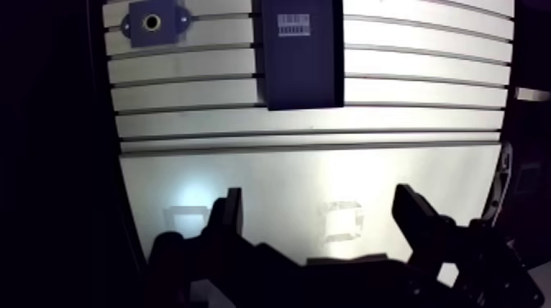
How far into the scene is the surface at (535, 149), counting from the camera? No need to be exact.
About 163 centimeters.

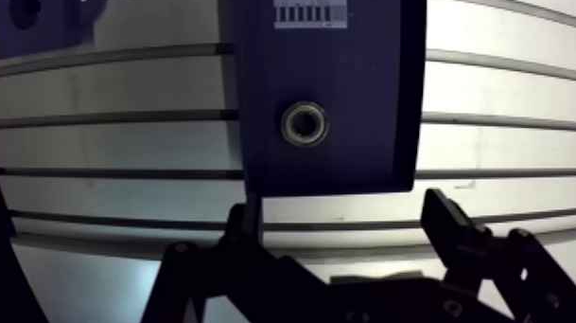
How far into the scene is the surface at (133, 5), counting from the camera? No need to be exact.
About 23 centimeters.

